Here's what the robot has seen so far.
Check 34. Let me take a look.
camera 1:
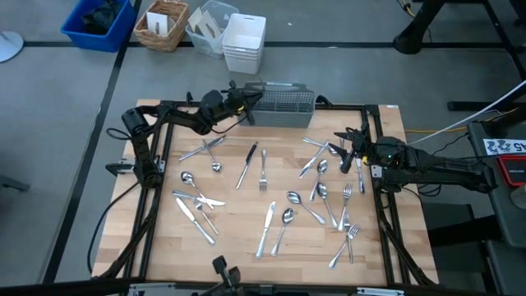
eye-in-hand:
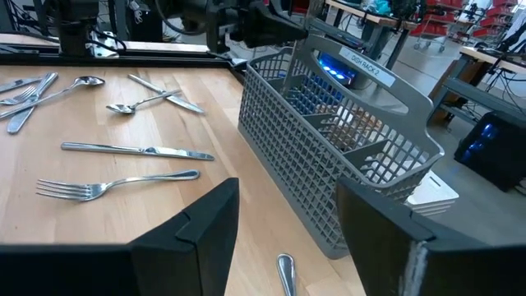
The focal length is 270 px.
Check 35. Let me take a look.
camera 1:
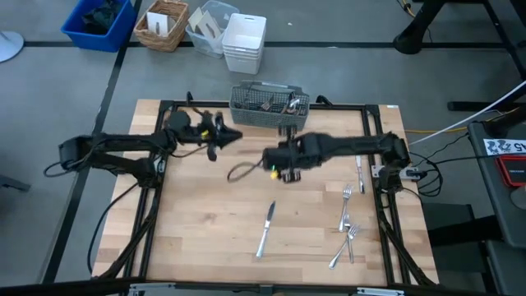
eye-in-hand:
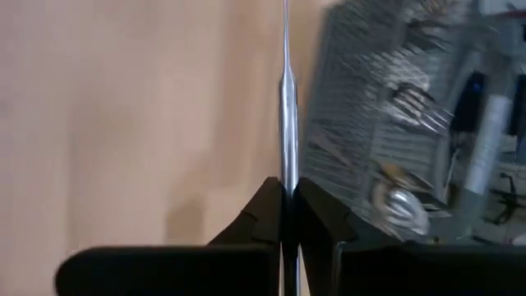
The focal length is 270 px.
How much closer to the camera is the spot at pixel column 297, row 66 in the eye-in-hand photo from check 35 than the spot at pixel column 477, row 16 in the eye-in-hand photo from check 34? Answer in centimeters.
332.2 cm

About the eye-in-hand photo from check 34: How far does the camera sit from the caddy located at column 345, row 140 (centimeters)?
~37.4 cm

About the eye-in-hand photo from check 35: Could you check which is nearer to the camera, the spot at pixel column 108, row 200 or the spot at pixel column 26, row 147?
the spot at pixel column 26, row 147

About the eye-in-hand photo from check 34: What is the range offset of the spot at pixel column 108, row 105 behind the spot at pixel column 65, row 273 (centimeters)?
~46.1 cm

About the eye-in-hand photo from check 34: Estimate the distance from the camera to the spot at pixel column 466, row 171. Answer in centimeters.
~236.1 cm

